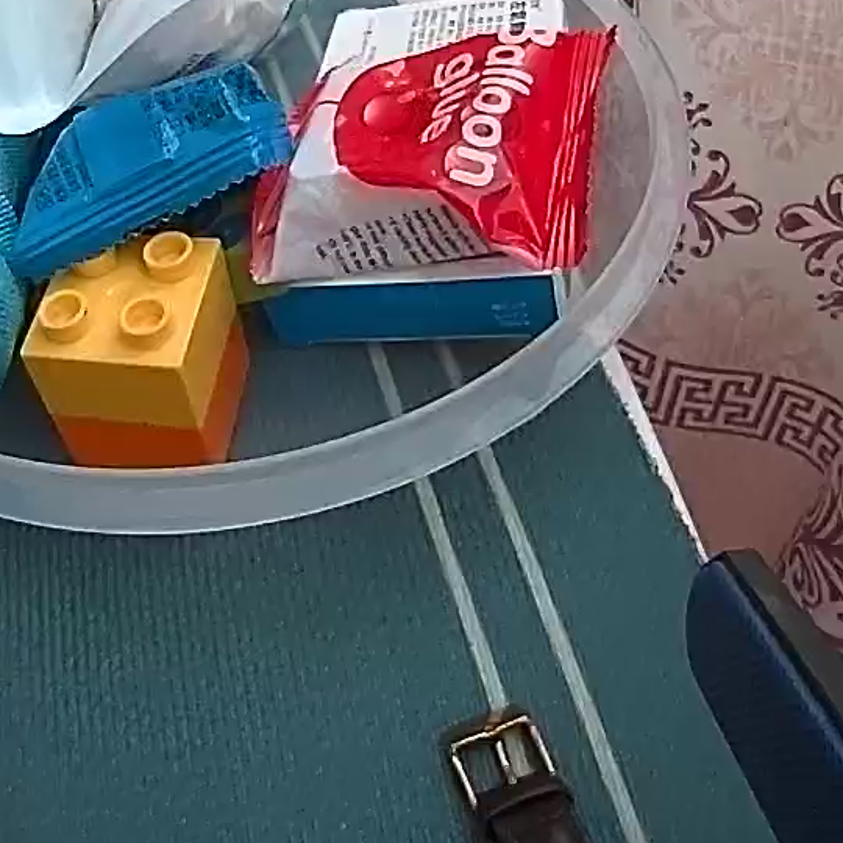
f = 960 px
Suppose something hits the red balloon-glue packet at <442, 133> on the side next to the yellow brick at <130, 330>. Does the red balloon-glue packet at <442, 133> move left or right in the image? right
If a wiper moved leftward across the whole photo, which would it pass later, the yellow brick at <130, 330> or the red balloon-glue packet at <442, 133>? the yellow brick
